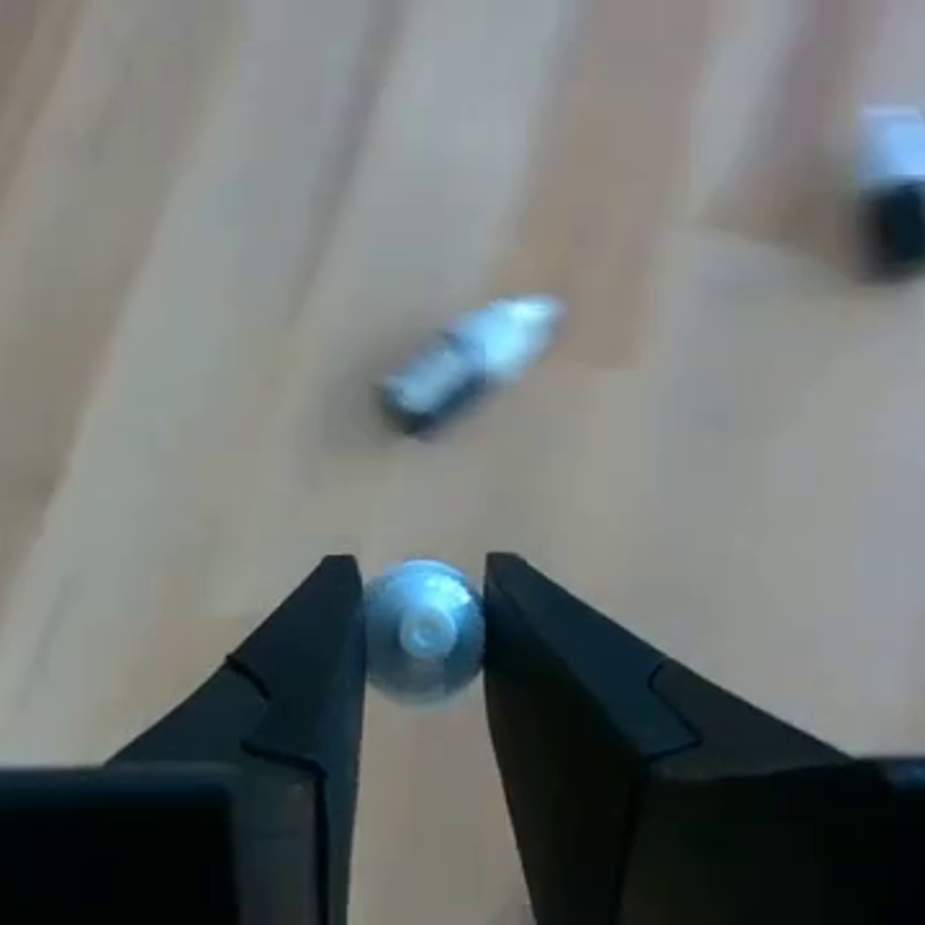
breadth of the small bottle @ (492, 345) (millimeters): 18
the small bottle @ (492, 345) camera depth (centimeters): 21
